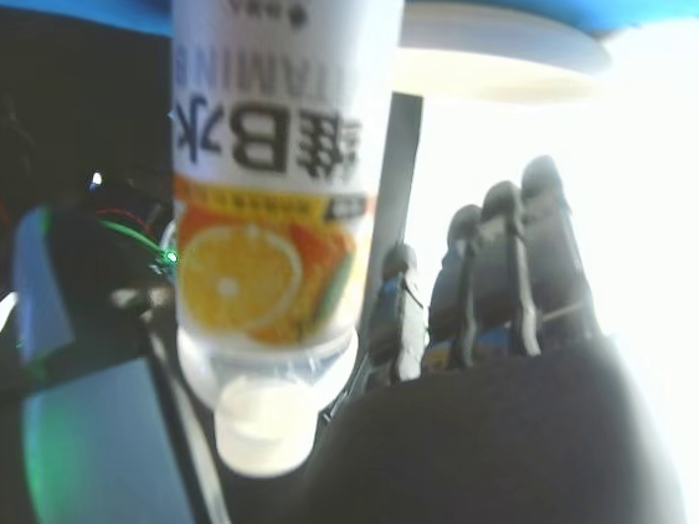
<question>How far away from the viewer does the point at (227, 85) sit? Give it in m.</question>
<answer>0.092 metres</answer>
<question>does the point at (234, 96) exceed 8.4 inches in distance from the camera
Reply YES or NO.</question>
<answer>NO</answer>
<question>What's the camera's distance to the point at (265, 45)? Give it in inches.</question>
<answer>3.5 inches</answer>
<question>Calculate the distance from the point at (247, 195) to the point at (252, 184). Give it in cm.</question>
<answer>0.3 centimetres</answer>
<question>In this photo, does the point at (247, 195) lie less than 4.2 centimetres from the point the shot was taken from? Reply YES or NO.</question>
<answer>NO</answer>
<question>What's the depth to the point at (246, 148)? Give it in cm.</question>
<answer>9.5 centimetres</answer>
